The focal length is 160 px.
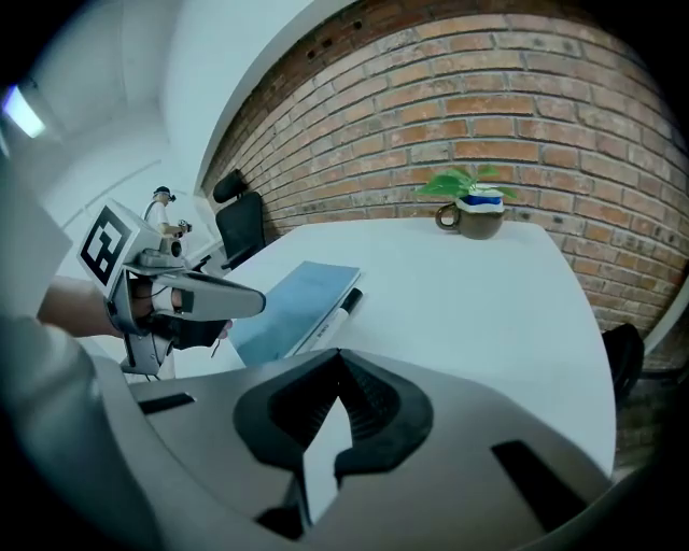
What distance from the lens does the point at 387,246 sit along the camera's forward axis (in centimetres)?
32.4

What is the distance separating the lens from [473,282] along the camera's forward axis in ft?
0.601

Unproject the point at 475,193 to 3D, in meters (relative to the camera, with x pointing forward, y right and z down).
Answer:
(0.213, 0.223, -0.132)

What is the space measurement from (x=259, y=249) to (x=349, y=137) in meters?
0.877

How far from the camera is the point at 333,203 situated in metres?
0.679

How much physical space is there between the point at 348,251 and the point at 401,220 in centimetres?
19.1

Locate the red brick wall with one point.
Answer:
(517,96)

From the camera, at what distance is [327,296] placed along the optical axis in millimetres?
238

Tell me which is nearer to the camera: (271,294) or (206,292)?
(206,292)

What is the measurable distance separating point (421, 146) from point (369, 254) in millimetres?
365

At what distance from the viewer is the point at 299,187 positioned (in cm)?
73.2

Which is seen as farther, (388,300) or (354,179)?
(354,179)

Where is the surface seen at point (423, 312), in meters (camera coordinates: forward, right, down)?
(0.175, 0.094, 0.048)

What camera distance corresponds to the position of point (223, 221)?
1088 mm

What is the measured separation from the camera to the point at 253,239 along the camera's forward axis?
102.8cm

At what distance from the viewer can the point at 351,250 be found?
357 millimetres

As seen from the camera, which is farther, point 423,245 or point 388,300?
point 423,245

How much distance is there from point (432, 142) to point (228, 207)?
52.34 inches

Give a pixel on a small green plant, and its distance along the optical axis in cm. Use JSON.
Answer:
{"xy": [441, 185], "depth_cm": 23.8}
